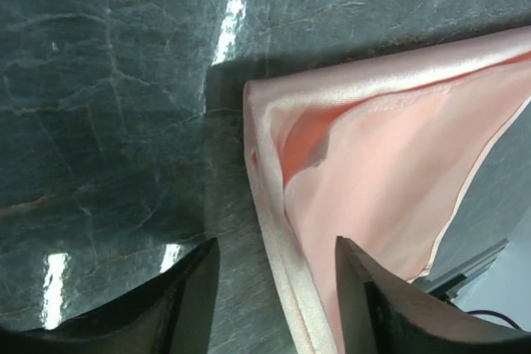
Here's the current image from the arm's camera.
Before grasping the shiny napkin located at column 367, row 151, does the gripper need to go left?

Nope

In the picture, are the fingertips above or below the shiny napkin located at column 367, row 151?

Below

